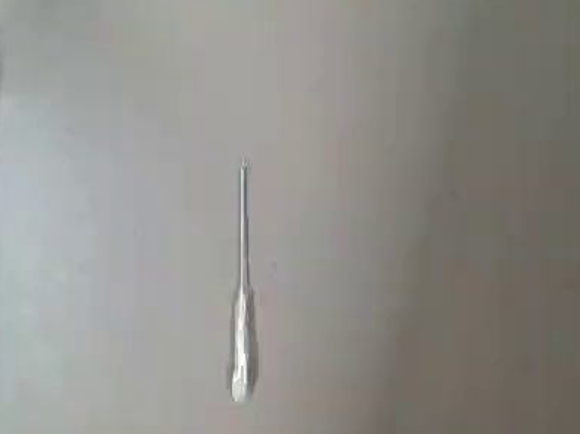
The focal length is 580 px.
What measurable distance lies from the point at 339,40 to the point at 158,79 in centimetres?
14.6

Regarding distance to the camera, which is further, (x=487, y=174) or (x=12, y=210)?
(x=12, y=210)

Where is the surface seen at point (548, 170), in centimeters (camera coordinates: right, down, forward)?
(20.3, -3.7, 44.4)

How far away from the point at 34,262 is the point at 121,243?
0.076m

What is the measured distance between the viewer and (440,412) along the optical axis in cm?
46.4

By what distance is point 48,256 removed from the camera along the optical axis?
491 mm

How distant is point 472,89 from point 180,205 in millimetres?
249

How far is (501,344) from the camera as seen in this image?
45.5 centimetres

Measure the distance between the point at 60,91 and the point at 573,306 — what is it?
17.67 inches

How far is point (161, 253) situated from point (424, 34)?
272 millimetres

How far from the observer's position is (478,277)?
1.491ft

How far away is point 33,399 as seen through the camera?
49.9cm

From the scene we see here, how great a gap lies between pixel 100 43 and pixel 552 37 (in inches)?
13.87

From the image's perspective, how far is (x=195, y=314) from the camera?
480mm

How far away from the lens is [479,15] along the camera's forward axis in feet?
1.455

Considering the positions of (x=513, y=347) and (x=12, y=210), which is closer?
(x=513, y=347)

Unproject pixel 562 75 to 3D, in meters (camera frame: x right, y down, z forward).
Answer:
(0.211, -0.109, 0.439)

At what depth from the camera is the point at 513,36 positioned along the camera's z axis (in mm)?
442

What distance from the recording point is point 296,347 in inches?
18.63

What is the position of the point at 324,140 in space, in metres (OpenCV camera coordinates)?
(0.028, -0.060, 0.461)
